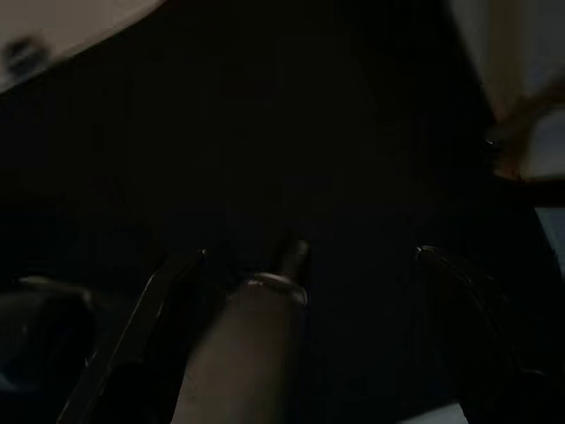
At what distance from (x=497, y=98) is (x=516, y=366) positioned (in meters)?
0.64

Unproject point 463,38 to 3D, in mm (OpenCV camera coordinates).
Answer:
(326, -305, 640)

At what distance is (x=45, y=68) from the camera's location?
72.8 centimetres

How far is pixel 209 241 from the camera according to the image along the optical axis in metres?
0.67

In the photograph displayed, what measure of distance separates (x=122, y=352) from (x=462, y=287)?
0.08m

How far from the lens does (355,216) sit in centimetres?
63.9

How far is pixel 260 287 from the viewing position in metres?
0.28

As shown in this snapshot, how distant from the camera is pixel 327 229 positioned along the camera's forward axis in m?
0.64

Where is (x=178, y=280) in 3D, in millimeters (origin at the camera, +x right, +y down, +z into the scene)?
(-25, 18, 87)

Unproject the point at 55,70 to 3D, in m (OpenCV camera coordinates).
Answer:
(-0.464, -0.280, 0.726)

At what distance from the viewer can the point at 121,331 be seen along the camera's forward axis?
74mm

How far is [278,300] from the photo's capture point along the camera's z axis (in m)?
0.27

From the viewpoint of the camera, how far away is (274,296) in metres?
0.27

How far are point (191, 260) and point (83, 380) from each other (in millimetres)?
39

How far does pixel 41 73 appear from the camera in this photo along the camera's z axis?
2.388 feet
